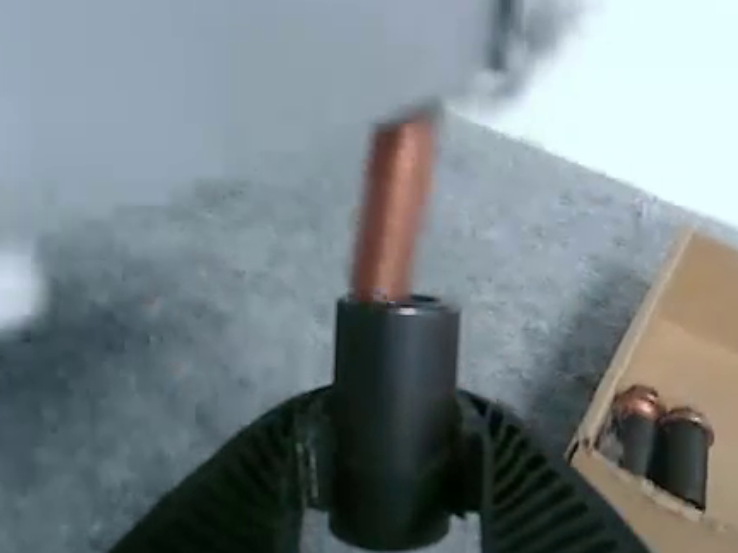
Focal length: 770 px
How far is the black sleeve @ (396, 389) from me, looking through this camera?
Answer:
Its depth is about 11.1 centimeters.
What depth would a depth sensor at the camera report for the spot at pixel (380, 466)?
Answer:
11.3 centimeters or so.
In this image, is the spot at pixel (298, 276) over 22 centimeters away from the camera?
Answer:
Yep
